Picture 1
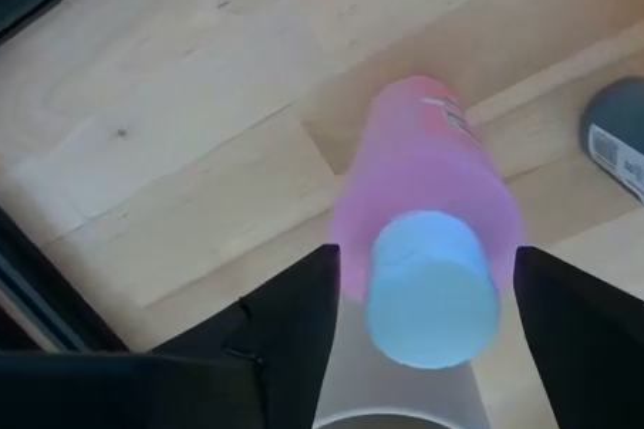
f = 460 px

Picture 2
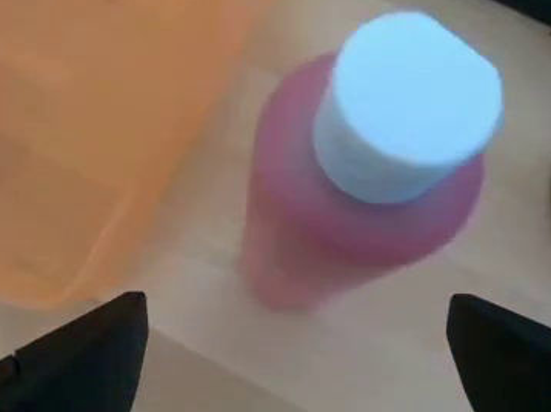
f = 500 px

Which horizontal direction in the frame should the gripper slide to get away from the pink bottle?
left
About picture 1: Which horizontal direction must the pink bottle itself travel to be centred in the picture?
left
